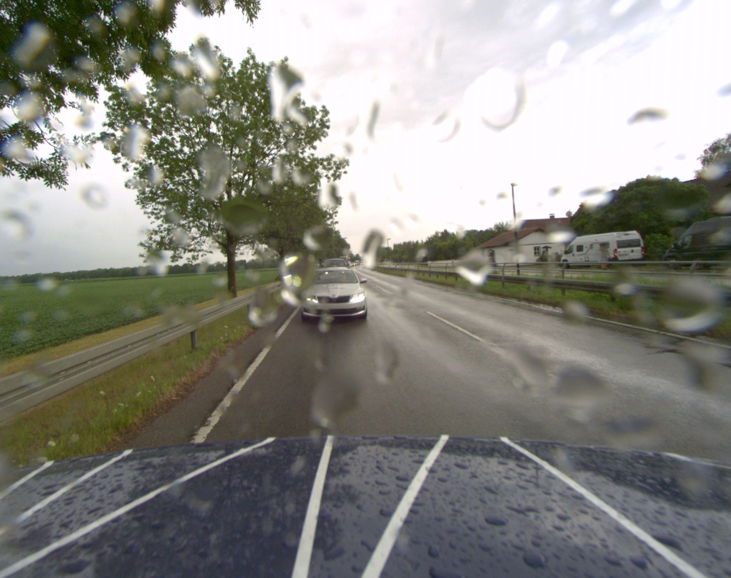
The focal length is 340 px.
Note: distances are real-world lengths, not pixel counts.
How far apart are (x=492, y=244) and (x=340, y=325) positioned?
43.5m

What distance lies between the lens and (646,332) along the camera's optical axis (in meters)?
8.16

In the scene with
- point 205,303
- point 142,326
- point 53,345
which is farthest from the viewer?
point 205,303

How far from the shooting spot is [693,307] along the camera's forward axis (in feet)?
25.1

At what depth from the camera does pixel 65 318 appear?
18689 millimetres

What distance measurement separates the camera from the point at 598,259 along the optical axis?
88.5ft

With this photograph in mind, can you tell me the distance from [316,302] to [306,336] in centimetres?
107

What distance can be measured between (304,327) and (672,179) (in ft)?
111

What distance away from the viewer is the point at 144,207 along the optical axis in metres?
15.3

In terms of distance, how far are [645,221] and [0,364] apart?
125 feet

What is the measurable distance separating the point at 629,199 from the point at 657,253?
204 inches

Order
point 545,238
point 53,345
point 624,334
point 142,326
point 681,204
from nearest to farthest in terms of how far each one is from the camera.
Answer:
point 624,334, point 53,345, point 142,326, point 681,204, point 545,238

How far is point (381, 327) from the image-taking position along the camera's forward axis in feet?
28.4

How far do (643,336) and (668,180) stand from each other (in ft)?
93.8

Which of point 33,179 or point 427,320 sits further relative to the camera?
point 427,320

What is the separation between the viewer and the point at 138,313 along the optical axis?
20.2 meters

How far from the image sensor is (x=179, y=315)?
1833 cm

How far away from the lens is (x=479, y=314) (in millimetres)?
10334

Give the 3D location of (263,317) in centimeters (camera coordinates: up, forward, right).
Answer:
(-84, 992, -313)

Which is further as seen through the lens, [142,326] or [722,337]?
[142,326]

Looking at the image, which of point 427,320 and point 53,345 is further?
point 53,345

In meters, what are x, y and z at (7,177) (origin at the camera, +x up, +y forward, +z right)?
(1.34, 3.56, -4.34)

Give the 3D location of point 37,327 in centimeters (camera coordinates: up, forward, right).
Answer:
(-198, 1543, -1654)
